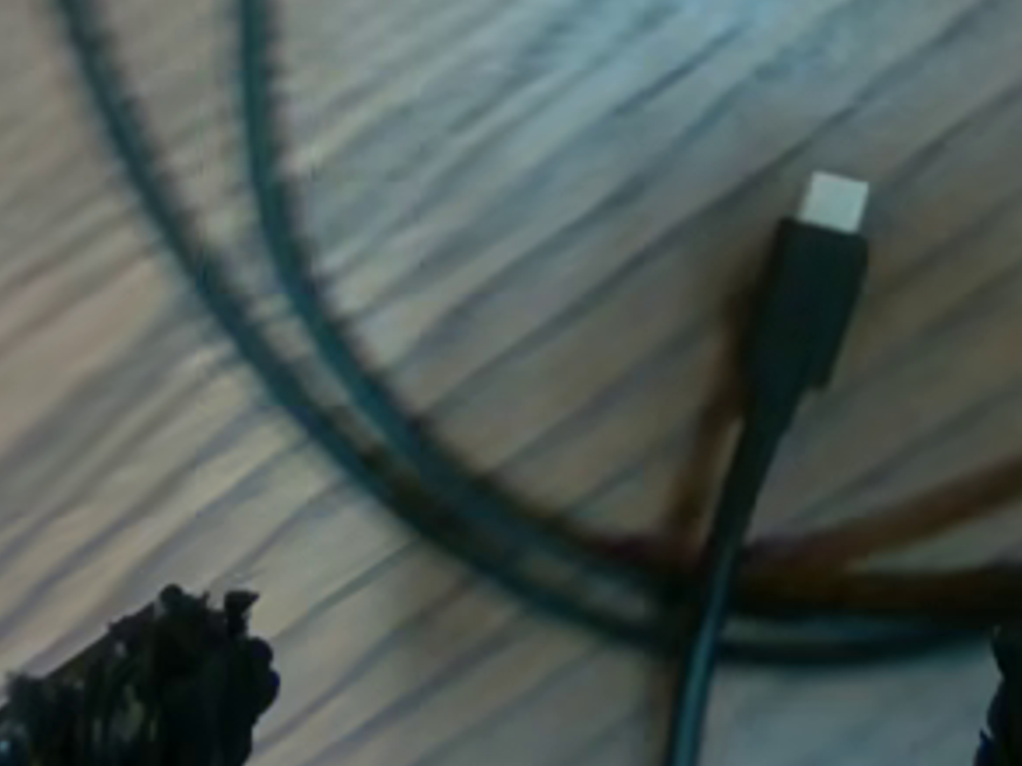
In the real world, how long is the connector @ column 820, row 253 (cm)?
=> About 3.2 cm.
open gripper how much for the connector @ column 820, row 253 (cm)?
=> About 1.3 cm.
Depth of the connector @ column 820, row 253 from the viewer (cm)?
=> About 14.7 cm.
